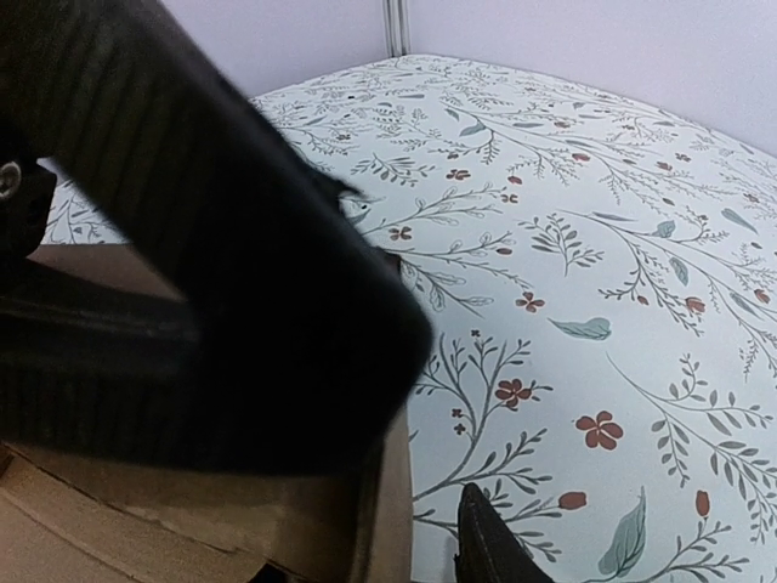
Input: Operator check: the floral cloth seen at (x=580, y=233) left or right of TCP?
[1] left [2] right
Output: [2]
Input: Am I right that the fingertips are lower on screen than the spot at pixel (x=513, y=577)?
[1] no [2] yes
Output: [1]
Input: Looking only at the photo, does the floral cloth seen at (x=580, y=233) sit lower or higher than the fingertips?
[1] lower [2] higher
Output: [2]
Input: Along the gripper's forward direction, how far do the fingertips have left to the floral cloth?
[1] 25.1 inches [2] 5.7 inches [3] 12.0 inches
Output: [2]
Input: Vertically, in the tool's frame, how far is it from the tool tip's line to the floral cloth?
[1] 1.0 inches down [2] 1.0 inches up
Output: [2]
